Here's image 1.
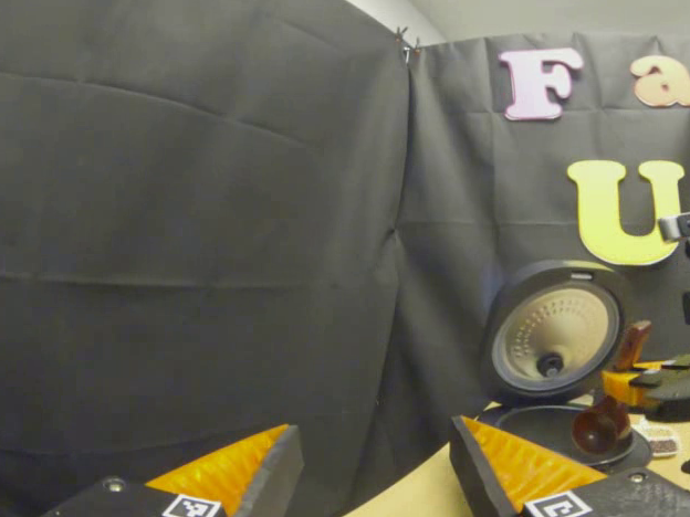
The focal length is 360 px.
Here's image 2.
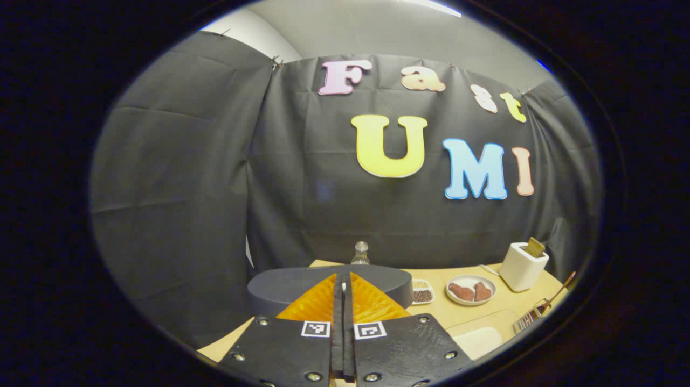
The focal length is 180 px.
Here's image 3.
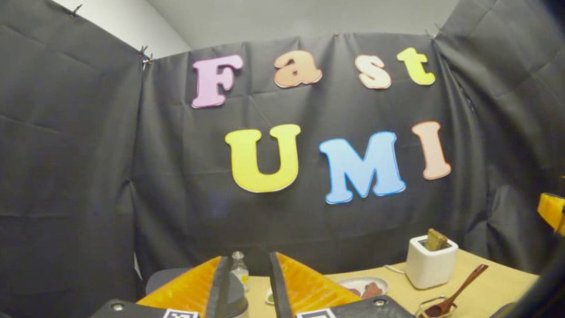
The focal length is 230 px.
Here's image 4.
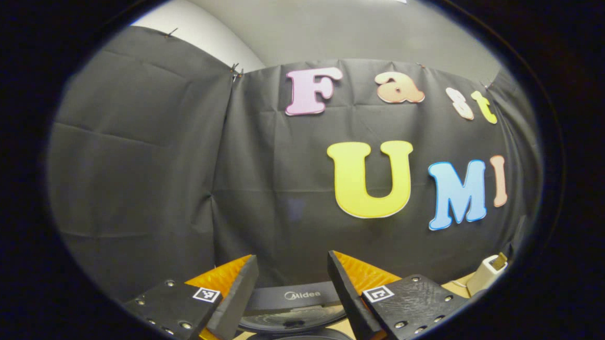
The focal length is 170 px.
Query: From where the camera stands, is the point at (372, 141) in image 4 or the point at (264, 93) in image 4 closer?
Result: The point at (372, 141) in image 4
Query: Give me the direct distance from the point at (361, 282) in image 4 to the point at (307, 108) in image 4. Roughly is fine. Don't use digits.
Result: Eighty centimetres
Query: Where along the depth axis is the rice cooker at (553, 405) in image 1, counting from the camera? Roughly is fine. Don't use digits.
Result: Fifty-one centimetres
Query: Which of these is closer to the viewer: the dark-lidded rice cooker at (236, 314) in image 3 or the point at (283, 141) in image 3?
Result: The dark-lidded rice cooker at (236, 314) in image 3
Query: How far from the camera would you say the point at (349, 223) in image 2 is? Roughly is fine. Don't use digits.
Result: Seventy-six centimetres
